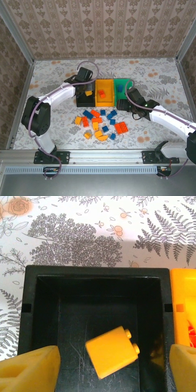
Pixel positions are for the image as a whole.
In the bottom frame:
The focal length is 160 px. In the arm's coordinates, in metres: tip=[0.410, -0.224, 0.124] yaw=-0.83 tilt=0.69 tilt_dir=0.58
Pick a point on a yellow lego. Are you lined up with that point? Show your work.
Yellow lego: pixel (112, 351)
Spot straight below the gripper: (105, 343)
Gap right in the image: about 0.007 m
Gap up in the image: about -0.007 m
Image right, in the arm's axes = (cos(yaw), sin(yaw)) = (cos(-0.83), sin(-0.83)) = (0.675, -0.738)
Image up, in the arm's axes = (-sin(yaw), cos(yaw)) = (0.738, 0.675)
Move = gap right * image right + gap up * image up = 0.007 * (0.675, -0.738) + (-0.007) * (0.738, 0.675) = (0.000, -0.010) m
Goal = tip + move = (0.410, -0.224) + (0.000, -0.010) = (0.410, -0.234) m
Length of the move = sqrt(0.000^2 + (-0.010)^2) = 0.010 m
Lined up (within 0.02 m)? 0.010 < 0.02, so yes
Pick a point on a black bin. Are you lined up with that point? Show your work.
Black bin: pixel (98, 270)
Spot straight below the gripper: (105, 343)
Gap right in the image: about -0.009 m
Gap up in the image: about 0.061 m
Image right, in the arm's axes = (cos(yaw), sin(yaw)) = (cos(-0.83), sin(-0.83)) = (0.675, -0.738)
Image up, in the arm's axes = (-sin(yaw), cos(yaw)) = (0.738, 0.675)
Move = gap right * image right + gap up * image up = -0.009 * (0.675, -0.738) + 0.061 * (0.738, 0.675) = (0.039, 0.048) m
Goal = tip + move = (0.410, -0.224) + (0.039, 0.048) = (0.449, -0.176) m
Length of the move = sqrt(0.039^2 + 0.048^2) = 0.062 m
Lined up (within 0.02 m)? 0.062 >= 0.02, so no
